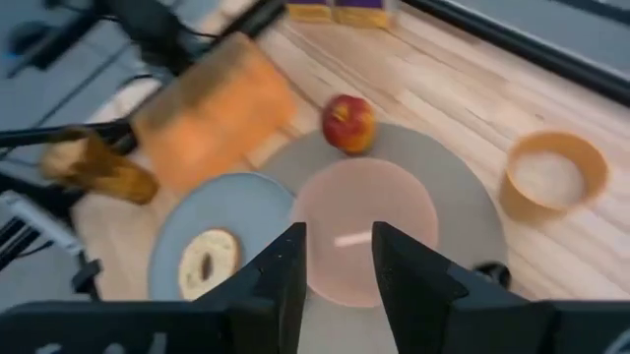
How far apart are the fingertips and the grey plate at pixel (241, 203)? 406 mm
how far ahead along the gripper direction is the red apple 311 mm
From the wrist camera view, is the red apple on the gripper's left side? Reply YES or NO. NO
how far do I still have to push forward to be even with the small orange cup at pixel (526, 209) 192 mm
